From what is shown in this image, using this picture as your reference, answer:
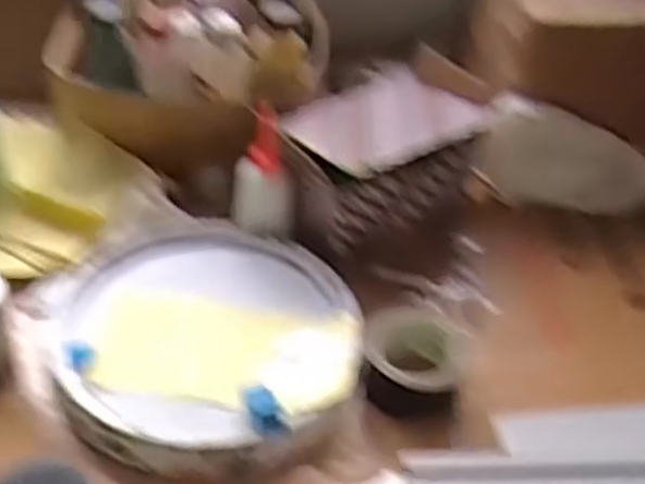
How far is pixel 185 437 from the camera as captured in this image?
2.236 ft

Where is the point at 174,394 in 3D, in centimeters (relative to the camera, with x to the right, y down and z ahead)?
(-13.4, 13.8, 72.1)

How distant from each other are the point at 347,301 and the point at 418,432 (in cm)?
16.0

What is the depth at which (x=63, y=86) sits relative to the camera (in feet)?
3.23

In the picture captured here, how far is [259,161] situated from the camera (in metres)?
0.89

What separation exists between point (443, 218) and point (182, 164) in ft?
1.12

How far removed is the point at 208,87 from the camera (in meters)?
0.95

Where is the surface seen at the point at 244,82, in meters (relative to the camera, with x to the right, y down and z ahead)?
(-0.097, -0.198, 0.982)

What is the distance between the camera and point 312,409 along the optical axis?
714mm

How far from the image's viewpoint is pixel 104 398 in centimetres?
71.8

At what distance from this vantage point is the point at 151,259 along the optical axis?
0.86 meters

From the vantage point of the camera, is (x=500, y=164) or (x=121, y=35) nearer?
(x=121, y=35)

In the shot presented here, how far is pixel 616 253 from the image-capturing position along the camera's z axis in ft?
3.37

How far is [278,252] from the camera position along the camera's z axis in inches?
34.78

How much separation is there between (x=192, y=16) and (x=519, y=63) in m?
0.42

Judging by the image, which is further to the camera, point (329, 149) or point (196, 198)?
point (196, 198)

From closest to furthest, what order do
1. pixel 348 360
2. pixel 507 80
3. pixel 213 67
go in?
pixel 348 360, pixel 213 67, pixel 507 80

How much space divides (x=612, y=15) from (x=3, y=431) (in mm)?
942

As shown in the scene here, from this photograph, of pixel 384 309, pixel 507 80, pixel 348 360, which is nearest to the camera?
pixel 348 360

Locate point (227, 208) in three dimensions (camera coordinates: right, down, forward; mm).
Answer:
(-119, -42, 990)

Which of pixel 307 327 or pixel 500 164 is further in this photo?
pixel 500 164

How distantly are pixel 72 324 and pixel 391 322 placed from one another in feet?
1.05

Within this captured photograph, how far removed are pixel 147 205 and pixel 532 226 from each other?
50.3 cm
